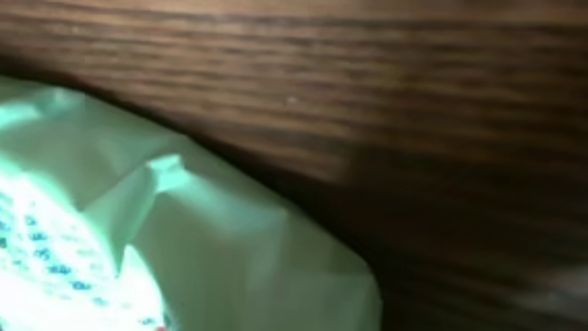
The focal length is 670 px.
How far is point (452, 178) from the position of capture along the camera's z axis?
0.221 feet

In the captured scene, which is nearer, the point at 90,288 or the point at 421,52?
the point at 421,52

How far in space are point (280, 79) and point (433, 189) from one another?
0.065 feet

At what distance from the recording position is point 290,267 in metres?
0.078

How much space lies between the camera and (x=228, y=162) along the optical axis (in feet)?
0.294

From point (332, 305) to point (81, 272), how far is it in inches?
1.38

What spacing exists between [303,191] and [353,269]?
0.037 feet

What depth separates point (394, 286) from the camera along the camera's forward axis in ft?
0.286

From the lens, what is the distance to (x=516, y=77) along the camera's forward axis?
0.181 ft

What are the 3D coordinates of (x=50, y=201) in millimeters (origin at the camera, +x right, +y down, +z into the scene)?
(-30, 4, 83)

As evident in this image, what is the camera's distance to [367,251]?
0.085 metres

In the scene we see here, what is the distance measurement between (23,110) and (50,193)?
0.052 feet

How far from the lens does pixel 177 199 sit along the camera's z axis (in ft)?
0.263

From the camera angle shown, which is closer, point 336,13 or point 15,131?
point 336,13

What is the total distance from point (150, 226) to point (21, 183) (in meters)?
0.020

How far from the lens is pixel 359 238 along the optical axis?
0.277ft

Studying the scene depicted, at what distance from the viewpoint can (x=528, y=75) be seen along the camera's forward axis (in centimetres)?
5.4

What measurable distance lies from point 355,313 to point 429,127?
2.7 cm

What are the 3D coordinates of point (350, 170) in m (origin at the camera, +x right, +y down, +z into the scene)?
(0.006, 0.001, 0.075)

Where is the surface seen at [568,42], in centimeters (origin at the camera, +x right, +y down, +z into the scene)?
(2.1, -0.9, 5.0)

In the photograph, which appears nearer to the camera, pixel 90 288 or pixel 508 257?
pixel 508 257
